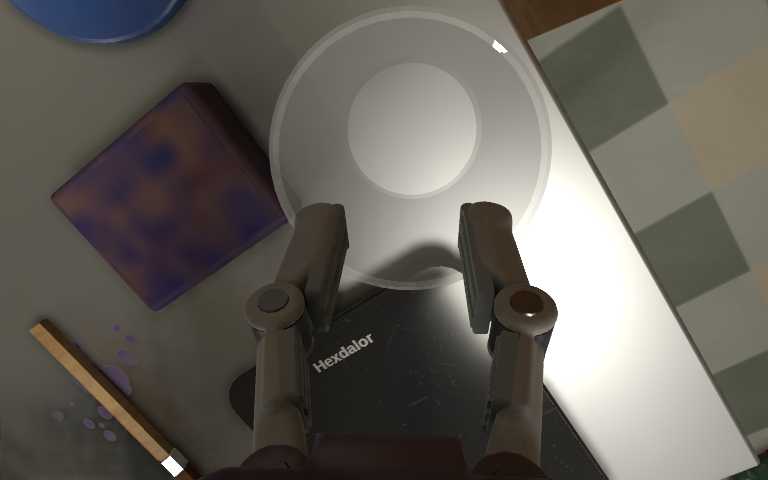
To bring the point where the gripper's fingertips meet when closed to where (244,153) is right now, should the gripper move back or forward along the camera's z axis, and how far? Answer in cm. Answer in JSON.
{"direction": "forward", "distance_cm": 9.3}

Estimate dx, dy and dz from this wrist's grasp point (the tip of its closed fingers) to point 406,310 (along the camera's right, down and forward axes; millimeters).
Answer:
(8, 37, 124)

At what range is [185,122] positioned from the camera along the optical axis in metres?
0.206

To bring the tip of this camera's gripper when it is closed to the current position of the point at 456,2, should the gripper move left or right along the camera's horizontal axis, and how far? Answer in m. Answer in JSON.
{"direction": "right", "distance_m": 0.029}

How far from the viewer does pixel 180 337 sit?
0.924ft

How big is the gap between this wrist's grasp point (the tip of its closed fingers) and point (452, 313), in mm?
132

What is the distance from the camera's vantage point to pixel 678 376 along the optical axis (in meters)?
0.265

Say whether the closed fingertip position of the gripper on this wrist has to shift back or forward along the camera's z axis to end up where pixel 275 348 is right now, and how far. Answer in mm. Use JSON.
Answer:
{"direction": "back", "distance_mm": 33}

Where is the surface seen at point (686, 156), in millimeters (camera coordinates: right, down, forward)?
(724, -200, 1059)

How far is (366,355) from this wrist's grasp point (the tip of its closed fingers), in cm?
15.0

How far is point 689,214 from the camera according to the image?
1104 mm

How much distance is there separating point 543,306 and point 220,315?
0.229 metres

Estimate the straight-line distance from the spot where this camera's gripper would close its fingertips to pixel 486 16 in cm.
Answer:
14.7

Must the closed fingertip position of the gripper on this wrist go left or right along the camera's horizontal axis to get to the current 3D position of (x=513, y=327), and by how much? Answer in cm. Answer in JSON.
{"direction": "right", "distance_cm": 2.1}

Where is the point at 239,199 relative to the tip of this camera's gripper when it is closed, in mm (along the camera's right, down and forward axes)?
(-75, -22, 96)

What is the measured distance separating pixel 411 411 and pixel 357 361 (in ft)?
0.152

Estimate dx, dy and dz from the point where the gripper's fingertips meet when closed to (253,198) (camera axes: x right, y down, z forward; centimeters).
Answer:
(-6.8, -2.2, 9.6)

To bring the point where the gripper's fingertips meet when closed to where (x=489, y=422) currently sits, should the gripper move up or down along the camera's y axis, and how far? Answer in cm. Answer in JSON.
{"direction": "down", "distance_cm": 3.2}

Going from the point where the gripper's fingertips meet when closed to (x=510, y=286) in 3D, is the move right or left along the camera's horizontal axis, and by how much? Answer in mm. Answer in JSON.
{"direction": "right", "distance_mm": 23}

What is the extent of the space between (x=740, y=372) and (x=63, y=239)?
1578 millimetres
